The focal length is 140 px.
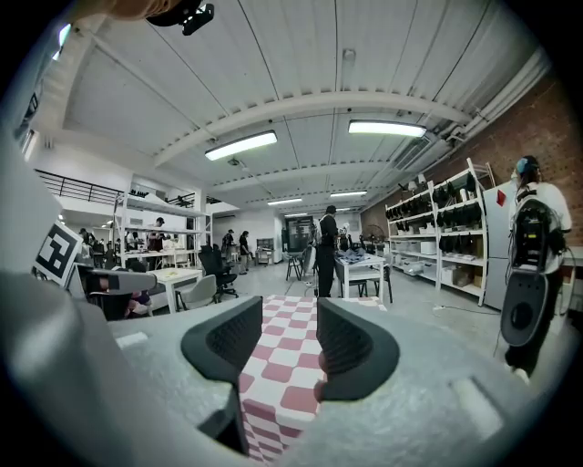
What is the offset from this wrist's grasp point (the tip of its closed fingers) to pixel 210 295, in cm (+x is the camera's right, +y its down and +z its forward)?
(-90.2, 70.5, 129.1)

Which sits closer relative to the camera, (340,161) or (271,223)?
(340,161)

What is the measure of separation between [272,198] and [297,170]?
1.86 metres

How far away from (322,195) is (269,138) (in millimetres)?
3426

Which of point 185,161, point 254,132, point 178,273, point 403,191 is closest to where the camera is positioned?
point 178,273

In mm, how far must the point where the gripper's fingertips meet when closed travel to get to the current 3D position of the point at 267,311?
702

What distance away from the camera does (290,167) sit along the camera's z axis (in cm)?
317.0

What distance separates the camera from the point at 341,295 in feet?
7.28

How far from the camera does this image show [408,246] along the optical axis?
2770 mm

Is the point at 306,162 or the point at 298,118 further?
the point at 306,162

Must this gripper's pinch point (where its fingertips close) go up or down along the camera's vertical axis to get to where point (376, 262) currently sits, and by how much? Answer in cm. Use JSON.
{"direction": "down", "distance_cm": 38.1}

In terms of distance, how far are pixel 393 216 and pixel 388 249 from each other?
4.370 feet

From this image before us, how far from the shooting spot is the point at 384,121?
1288mm

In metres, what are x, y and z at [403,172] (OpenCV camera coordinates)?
(3.269, -1.640, 3.099)

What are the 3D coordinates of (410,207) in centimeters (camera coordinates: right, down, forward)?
(286.5, -53.4, 260.0)

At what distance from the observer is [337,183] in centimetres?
417.5

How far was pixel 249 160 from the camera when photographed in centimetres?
271.3

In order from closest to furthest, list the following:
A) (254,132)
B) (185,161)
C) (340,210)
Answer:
(254,132), (185,161), (340,210)

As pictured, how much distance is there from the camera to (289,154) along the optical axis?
2.65 meters

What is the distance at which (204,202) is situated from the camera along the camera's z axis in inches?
131.82

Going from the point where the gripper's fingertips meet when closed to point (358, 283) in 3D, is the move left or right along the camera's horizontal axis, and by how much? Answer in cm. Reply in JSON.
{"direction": "right", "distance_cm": 106.6}

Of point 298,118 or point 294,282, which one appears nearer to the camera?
point 298,118

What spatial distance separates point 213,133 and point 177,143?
84.0 centimetres

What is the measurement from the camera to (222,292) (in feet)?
8.33

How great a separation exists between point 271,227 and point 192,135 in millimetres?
3623

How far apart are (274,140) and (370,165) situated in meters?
2.56

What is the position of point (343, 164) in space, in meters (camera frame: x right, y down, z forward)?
(1.347, -1.601, 3.046)
